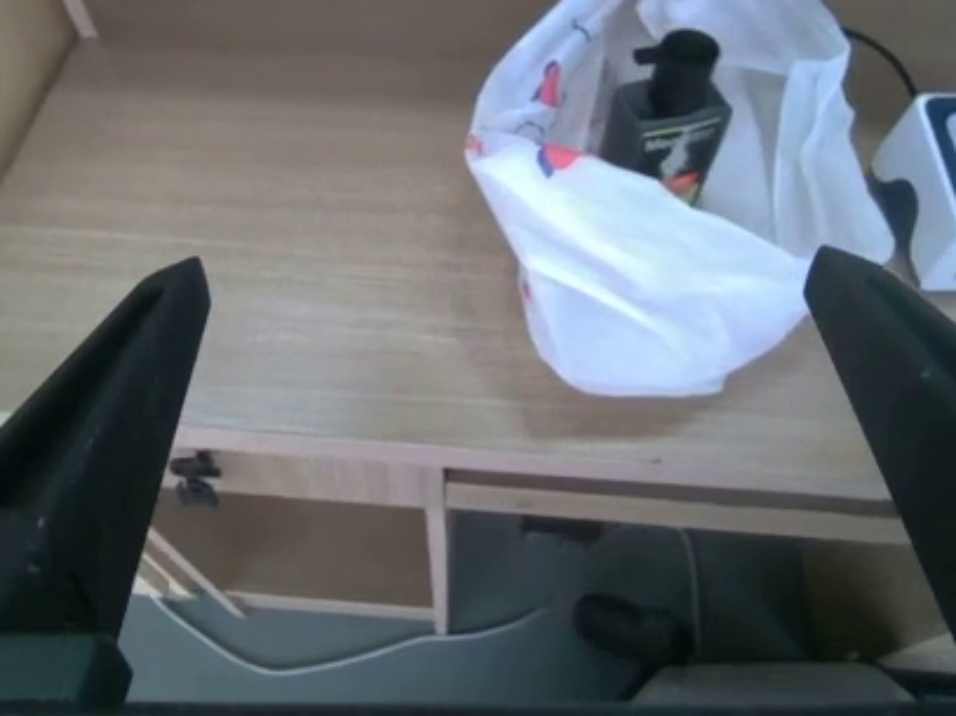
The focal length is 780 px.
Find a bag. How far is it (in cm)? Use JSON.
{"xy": [658, 278], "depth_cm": 37.4}
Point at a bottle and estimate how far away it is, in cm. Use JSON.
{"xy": [670, 109], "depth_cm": 41.6}
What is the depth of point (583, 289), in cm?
37.8
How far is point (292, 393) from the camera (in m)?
0.430
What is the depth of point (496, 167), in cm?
38.9
